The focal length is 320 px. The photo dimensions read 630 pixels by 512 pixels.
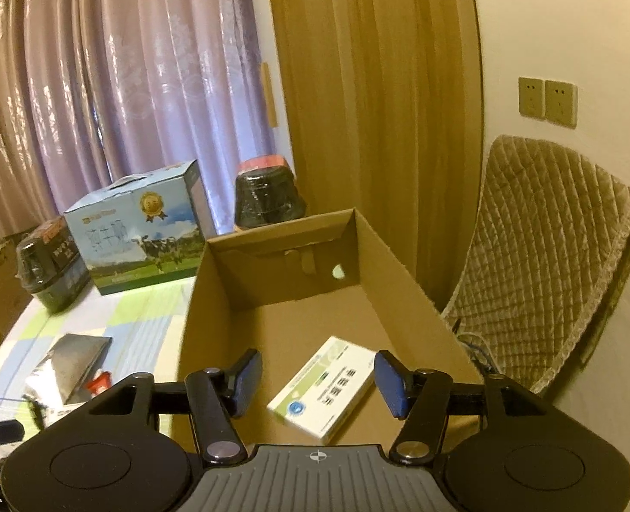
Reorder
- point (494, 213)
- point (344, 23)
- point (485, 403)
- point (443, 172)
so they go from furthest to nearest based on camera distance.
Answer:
point (443, 172) > point (494, 213) > point (344, 23) > point (485, 403)

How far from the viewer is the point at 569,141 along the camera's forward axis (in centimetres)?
46.1

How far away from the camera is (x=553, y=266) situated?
50.1 centimetres

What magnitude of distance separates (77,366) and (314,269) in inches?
15.71

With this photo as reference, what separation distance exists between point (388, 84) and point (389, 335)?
0.561 m

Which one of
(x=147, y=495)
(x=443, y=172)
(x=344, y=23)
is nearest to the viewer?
(x=147, y=495)

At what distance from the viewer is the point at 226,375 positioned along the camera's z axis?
94mm

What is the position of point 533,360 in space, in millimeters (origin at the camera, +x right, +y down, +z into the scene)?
(467, 214, 545)

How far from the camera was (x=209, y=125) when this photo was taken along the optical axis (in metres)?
1.361

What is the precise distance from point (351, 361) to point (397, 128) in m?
0.574

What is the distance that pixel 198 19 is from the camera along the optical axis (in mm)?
1104

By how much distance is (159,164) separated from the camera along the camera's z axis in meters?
1.425

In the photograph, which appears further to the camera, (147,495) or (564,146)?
(564,146)

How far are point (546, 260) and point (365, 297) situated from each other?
38.9 cm

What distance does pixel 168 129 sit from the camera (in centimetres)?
134.2

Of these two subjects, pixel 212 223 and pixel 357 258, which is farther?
pixel 212 223

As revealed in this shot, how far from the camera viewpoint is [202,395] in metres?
0.077

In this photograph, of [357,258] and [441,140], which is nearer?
[357,258]

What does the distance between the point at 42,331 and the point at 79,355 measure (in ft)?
0.864

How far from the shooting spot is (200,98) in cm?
129.1

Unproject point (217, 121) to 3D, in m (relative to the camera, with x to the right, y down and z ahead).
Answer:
(-0.445, -0.626, 1.351)

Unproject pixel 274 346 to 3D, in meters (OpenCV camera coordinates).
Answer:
(-0.054, 0.122, 0.421)

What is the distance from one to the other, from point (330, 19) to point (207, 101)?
36.68 inches
